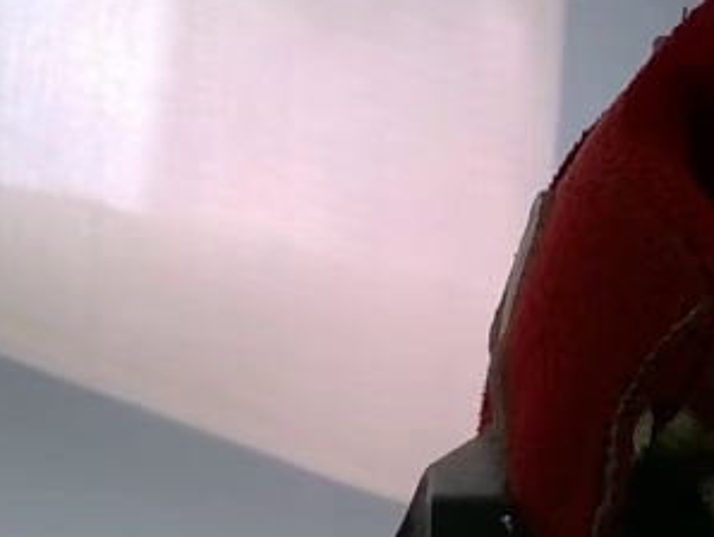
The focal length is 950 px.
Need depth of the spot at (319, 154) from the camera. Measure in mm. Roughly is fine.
Approximately 567 mm.

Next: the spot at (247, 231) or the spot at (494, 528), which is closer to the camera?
The spot at (494, 528).

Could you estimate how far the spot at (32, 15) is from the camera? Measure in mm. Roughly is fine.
Approximately 536 mm.

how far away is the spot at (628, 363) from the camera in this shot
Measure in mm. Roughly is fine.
Approximately 68 mm.

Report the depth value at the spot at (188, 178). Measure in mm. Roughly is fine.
Approximately 553 mm.

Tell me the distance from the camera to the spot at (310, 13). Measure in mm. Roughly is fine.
Approximately 566 mm.

